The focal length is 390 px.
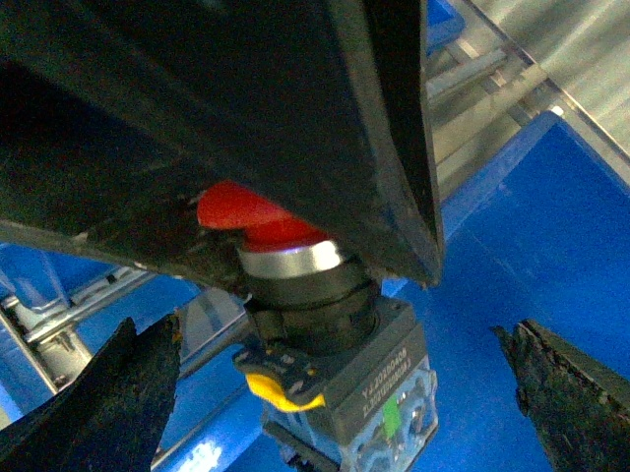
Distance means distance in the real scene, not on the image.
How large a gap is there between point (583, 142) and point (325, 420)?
1.345 feet

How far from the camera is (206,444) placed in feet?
0.514

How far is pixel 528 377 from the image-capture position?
3.66 inches

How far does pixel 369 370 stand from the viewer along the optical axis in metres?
0.097

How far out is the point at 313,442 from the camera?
0.100 metres

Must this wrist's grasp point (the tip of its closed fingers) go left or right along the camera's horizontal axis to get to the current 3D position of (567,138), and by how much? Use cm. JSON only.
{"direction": "right", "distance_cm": 23.6}

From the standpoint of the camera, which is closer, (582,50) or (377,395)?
(377,395)

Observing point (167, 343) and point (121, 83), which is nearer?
point (121, 83)

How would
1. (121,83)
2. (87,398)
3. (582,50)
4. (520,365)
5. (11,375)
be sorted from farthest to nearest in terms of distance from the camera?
1. (582,50)
2. (11,375)
3. (520,365)
4. (87,398)
5. (121,83)

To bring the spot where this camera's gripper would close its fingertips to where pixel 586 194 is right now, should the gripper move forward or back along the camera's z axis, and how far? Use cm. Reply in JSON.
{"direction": "forward", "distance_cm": 28.9}

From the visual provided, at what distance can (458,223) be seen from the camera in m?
0.258

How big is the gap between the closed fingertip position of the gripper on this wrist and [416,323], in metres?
0.024

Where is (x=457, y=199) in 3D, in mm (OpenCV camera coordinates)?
(98, -29, 271)

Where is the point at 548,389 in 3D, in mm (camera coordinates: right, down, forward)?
(52, 33, 86)

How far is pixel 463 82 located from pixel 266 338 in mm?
715

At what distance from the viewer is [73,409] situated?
2.65 inches

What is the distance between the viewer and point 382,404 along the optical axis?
3.92 inches

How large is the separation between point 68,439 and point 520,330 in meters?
0.098

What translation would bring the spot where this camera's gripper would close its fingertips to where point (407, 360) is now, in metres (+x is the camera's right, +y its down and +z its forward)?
(0.017, 0.010, 0.005)

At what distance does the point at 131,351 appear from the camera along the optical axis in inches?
3.24

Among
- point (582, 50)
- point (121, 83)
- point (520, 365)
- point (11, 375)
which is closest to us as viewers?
point (121, 83)

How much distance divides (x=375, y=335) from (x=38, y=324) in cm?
32.0

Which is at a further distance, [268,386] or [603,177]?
[603,177]

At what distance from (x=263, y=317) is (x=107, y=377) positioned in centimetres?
3.5

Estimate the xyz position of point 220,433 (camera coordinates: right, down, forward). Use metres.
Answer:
(-0.039, 0.079, 0.159)

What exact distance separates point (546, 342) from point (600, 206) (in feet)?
1.259

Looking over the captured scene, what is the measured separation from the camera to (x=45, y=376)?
11.45 inches
